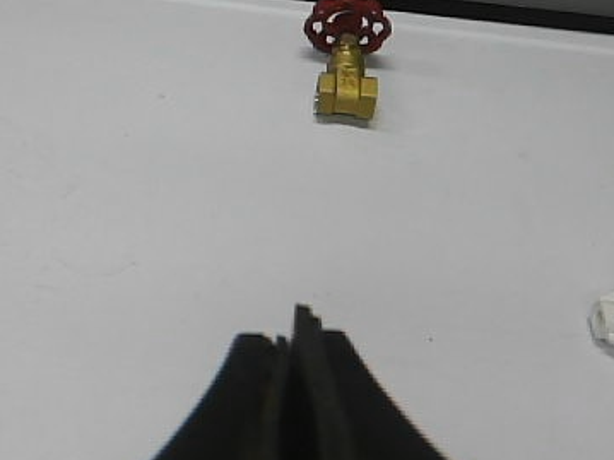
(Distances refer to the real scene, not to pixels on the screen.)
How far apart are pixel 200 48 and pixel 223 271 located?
0.176 m

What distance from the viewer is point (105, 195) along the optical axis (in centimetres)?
42.6

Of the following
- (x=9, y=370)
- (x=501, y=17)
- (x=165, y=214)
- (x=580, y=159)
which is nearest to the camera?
(x=9, y=370)

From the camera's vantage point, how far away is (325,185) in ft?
1.479

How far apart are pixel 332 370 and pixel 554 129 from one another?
0.428 m

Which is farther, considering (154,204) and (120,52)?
(120,52)

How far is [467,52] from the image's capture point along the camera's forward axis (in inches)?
21.54

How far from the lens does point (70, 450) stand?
13.19 inches

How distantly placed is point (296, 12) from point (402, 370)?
27.5 cm

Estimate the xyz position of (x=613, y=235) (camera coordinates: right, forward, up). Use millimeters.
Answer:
(162, 452, -2)

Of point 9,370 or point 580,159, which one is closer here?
point 9,370

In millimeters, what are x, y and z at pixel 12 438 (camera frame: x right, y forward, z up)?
(-117, 335, -82)

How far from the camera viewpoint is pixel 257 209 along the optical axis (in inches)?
17.07

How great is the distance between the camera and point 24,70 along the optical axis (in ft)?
1.581

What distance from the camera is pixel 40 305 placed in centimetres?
37.8

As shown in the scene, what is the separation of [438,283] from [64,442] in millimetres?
189

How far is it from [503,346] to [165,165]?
0.643ft

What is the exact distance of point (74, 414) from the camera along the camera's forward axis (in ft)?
1.134

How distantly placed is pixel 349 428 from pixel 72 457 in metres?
0.269

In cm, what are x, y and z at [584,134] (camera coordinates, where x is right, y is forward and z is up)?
(16.5, 50.4, 5.7)

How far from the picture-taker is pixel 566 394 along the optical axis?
38.1cm

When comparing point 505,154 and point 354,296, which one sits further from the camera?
point 505,154

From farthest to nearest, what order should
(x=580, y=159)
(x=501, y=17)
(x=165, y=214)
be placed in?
1. (x=501, y=17)
2. (x=580, y=159)
3. (x=165, y=214)
